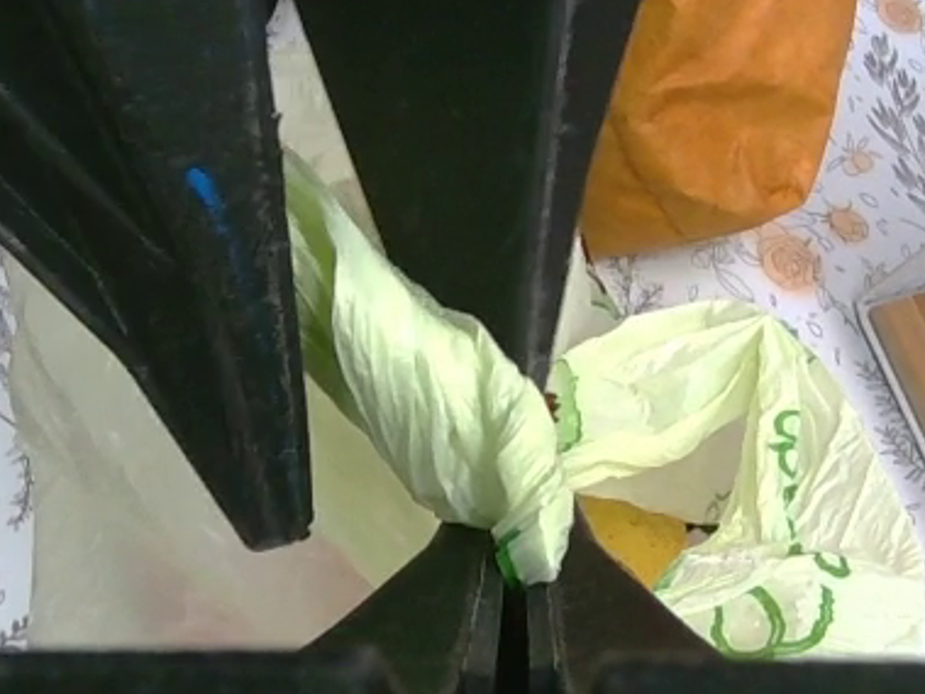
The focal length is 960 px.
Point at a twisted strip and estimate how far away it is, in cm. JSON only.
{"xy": [455, 414], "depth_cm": 10.9}
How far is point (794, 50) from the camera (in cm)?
34.6
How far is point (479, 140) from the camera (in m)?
0.116
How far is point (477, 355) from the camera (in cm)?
11.3
